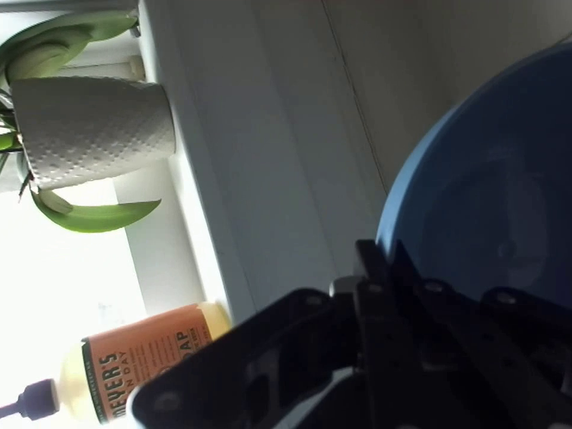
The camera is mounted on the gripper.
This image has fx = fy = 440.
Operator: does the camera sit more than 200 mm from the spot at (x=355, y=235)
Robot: yes
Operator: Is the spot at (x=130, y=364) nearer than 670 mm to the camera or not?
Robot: yes
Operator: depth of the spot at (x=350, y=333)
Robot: 122 mm
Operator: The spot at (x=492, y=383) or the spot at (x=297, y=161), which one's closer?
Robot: the spot at (x=492, y=383)
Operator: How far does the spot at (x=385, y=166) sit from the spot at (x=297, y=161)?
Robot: 88 mm
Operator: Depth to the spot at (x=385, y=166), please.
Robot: 409 mm
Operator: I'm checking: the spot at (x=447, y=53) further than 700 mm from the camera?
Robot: no
